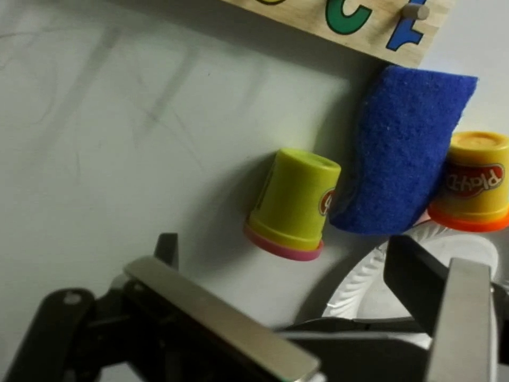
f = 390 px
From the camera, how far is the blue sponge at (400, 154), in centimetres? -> 23.5 cm
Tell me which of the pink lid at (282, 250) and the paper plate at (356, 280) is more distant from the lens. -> the paper plate
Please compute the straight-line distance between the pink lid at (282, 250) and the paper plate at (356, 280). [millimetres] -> 130 mm
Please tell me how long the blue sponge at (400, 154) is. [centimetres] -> 11.2 cm
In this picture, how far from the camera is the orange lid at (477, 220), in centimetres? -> 24.9 cm
